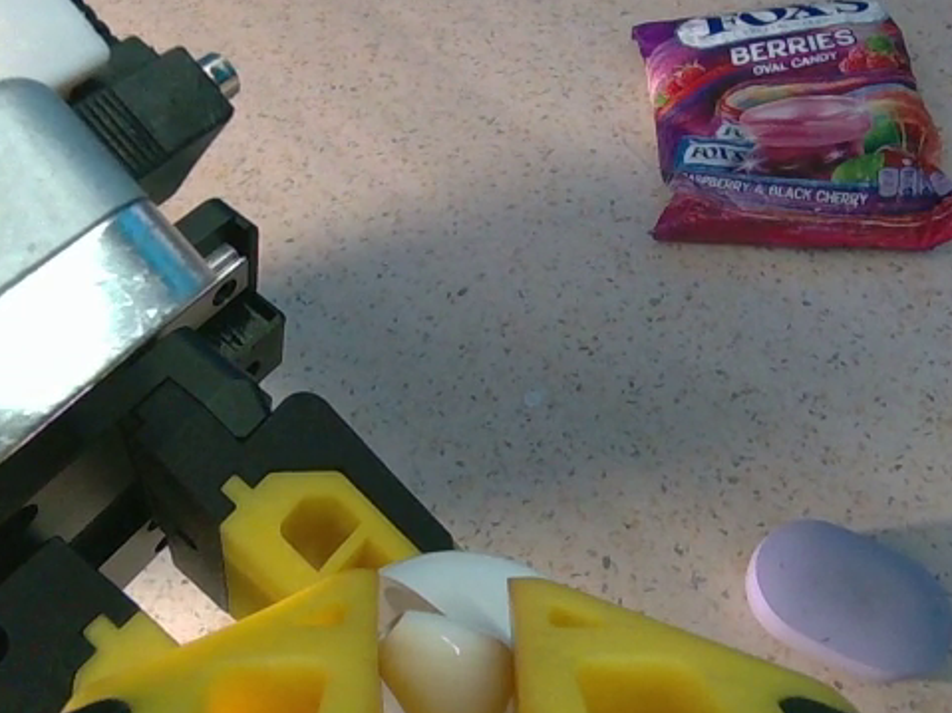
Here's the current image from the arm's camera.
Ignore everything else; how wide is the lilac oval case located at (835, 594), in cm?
It's about 4.1cm across.
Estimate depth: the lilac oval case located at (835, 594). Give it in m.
Roughly 0.241m.
